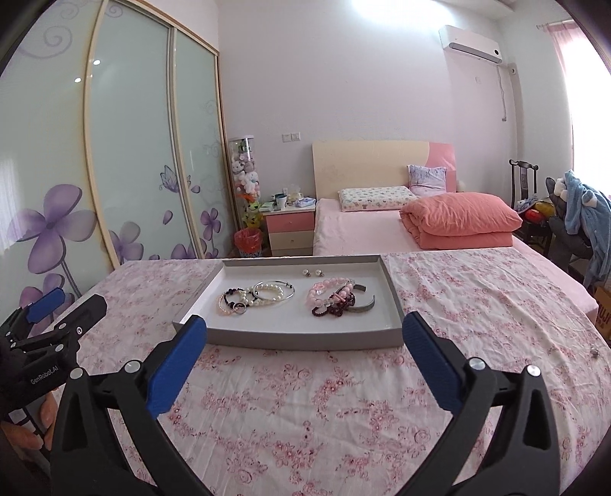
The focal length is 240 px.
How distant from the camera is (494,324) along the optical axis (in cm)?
25.5

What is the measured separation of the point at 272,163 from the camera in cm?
224.3

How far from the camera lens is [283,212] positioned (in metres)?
2.06

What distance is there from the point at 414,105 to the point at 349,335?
2464 millimetres

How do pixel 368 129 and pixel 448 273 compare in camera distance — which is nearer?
pixel 448 273

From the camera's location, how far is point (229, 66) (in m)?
1.83

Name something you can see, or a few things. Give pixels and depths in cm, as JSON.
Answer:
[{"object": "tray", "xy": [290, 340], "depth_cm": 27.2}]

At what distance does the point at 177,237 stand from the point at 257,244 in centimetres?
79.0

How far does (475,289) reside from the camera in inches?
13.34

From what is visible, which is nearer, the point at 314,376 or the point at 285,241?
the point at 314,376

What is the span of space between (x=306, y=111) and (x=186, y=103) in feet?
3.71

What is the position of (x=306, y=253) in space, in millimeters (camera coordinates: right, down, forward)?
(13, 57, 2195)

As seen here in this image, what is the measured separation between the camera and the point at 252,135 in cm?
201.3

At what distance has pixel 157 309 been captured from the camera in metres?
0.38

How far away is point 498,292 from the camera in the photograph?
1.018 feet

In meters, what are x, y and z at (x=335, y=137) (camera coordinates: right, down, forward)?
(0.298, -1.069, 2.099)

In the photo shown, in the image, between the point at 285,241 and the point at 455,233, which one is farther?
the point at 285,241

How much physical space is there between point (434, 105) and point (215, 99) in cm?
224.0
